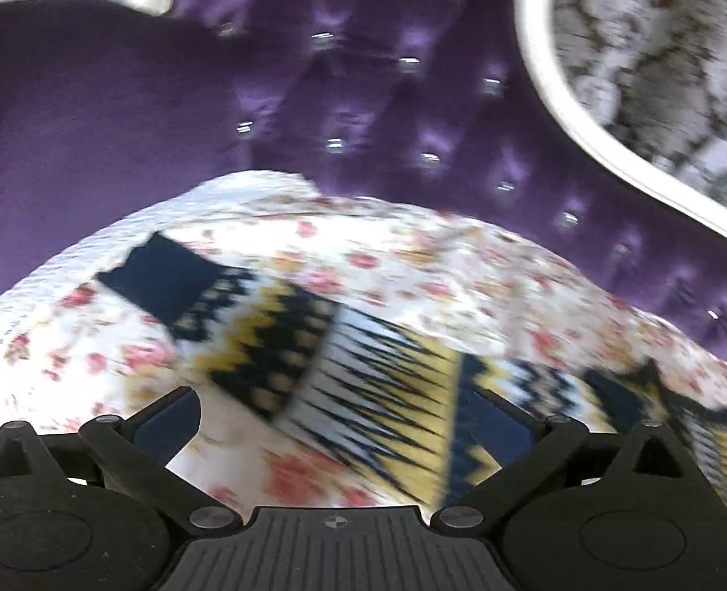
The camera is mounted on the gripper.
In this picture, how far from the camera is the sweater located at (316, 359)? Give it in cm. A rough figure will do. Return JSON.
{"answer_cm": 24}
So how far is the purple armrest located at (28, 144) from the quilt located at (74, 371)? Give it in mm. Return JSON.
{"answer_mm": 152}
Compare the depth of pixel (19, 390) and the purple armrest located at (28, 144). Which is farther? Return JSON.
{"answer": "purple armrest located at (28, 144)"}
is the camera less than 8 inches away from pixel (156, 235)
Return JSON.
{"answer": false}
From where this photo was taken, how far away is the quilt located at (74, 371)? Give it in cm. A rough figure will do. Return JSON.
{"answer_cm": 18}
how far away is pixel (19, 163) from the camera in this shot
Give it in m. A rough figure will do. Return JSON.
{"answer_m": 0.19}
